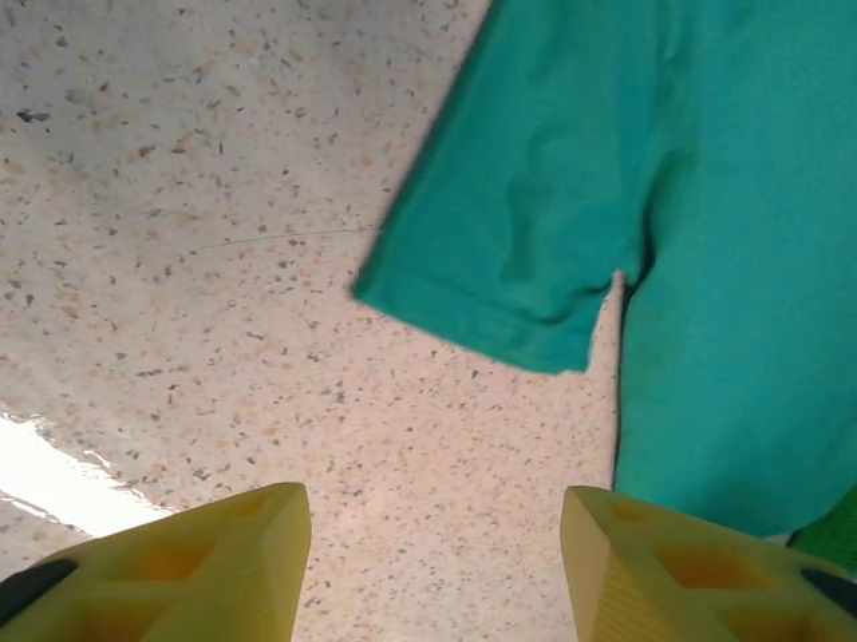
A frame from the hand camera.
Operator: What is the remaining forward travel for the fingers to reach the teal cloth near 667,143, in mm?
Robot: Around 209 mm
Operator: How far vertically does the teal cloth near 667,143 sit from the gripper's forward line, in the gripper's own frame, in mm?
Robot: 33 mm up
Operator: Determine if the teal cloth near 667,143 is positioned left of the end effector. True or false?
Robot: False
